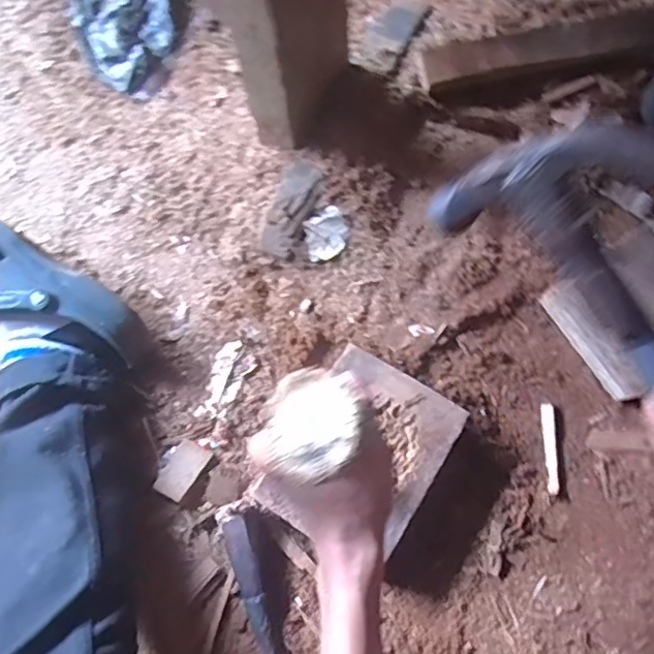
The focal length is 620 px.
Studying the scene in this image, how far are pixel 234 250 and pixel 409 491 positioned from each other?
0.33 meters

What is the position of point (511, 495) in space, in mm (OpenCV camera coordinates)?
(183, 167, 608)

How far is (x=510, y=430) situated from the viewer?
0.64m

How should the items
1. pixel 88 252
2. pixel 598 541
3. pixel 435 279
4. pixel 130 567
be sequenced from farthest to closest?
pixel 88 252, pixel 435 279, pixel 598 541, pixel 130 567

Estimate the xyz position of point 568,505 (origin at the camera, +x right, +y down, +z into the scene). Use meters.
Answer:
(0.239, 0.177, 0.605)

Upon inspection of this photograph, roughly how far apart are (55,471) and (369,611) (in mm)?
328

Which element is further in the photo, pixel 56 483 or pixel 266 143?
pixel 266 143

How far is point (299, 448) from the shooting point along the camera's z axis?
1.027ft

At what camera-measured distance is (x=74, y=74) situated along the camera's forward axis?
83.9 centimetres

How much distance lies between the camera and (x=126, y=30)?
851 mm

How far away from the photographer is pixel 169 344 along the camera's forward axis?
2.299ft

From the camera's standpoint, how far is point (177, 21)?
849 mm

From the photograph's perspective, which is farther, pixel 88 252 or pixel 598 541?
pixel 88 252

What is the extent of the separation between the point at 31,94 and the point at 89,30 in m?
0.12

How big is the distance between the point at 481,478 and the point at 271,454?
377mm

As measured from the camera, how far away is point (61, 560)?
47.3 centimetres

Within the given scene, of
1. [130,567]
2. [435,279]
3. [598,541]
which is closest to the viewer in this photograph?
[130,567]

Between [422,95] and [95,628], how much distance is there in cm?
64.4

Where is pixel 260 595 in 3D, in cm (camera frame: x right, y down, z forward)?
(-6.1, 24.8, 57.1)

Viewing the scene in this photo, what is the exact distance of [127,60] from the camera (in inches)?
32.27

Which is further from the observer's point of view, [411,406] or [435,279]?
[435,279]

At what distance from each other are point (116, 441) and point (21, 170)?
1.356 ft

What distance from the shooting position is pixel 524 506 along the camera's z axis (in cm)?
60.6
